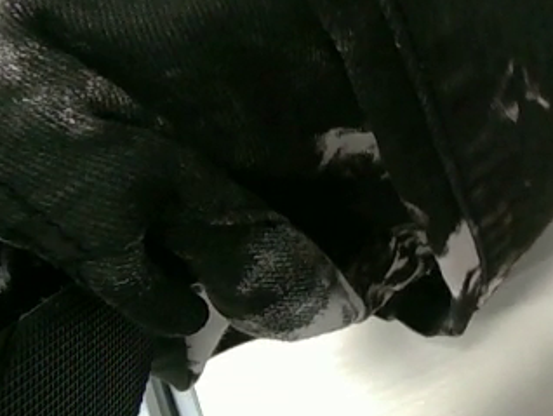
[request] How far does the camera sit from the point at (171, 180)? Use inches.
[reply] about 4.0 in
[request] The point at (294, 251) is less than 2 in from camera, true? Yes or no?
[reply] no
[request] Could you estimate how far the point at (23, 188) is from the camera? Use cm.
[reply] about 9.6 cm
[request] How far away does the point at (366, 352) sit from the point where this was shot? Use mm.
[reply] about 314 mm
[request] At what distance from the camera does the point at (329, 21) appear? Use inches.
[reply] about 4.1 in
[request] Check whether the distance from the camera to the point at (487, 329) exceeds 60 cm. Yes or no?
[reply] no
